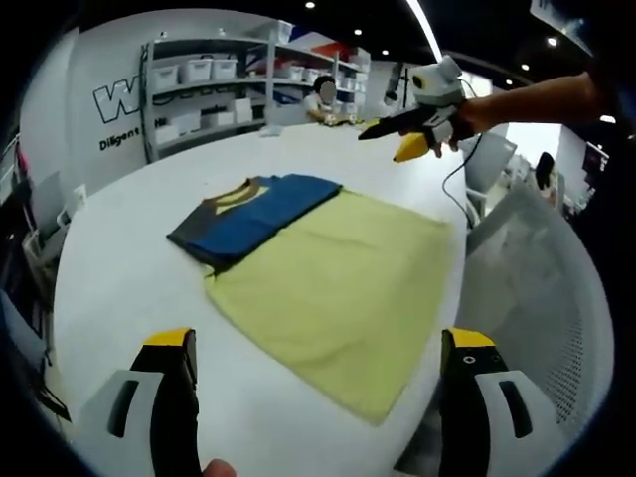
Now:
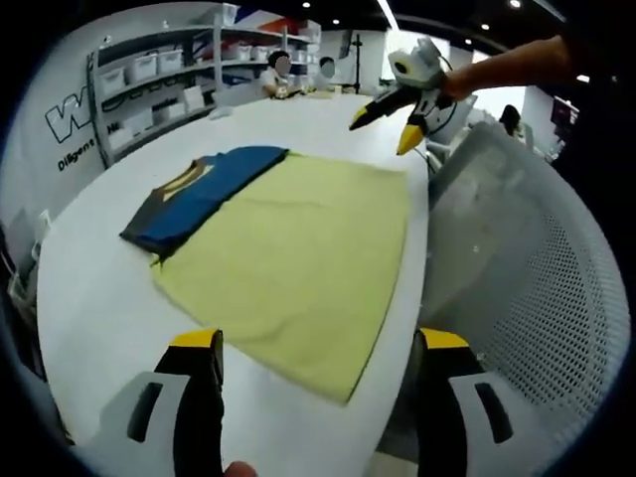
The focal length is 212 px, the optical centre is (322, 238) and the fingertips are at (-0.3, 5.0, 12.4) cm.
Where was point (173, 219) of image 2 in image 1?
[228, 235]
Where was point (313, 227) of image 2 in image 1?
[365, 268]
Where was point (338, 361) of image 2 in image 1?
[377, 389]
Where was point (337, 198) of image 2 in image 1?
[386, 242]
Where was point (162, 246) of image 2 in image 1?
[217, 260]
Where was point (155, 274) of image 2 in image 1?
[208, 286]
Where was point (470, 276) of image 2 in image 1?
[493, 324]
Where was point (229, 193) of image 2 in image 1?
[286, 221]
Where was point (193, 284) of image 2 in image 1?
[248, 303]
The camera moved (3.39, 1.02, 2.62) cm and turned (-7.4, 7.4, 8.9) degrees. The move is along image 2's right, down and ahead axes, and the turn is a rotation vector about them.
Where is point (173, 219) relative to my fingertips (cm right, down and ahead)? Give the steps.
Same point in image 1: (228, 235)
Lens distortion: too large to triangulate
Depth ≈ 25.1 cm
Right of the camera ≈ -21.6 cm
Down from the camera ≈ -2.8 cm
From the fingertips = (right, down, depth) - fingertips = (-21.6, -2.8, 25.1) - (-0.3, 5.0, 12.4) = (-21.3, -7.8, 12.7) cm
Would closing now pinch that exact spot? no
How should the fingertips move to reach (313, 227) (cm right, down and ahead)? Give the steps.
Same point in image 1: (365, 268)
Lens distortion: small
With the camera's turn undone = (365, 268) rotated by (7.4, -7.4, -8.9) degrees = (339, 235)
Disparity in x = 339 - 313 = 26 px
Pixels from centre = 339 - 322 = 17 px
Depth = (focal length × move right - pixels from centre × move ahead) / disparity = (212 × 3.39 - 17 × 2.62) / 26 = (718.68 - 44.54) / 26 = 674.14 / 26 = 25.9 cm
Right of the camera = (x - centre x) × depth / focal length = (313 - 322) × 25.9 / 212 = -1.1 cm
Down from the camera = (y - centre y) × depth / focal length = (227 - 238) × 25.9 / 212 = -1.3 cm
From the fingertips = (right, down, depth) - fingertips = (-1.1, -1.3, 25.9) - (-0.3, 5.0, 12.4) = (-0.8, -6.3, 13.5) cm
Would closing now pinch that exact spot? no
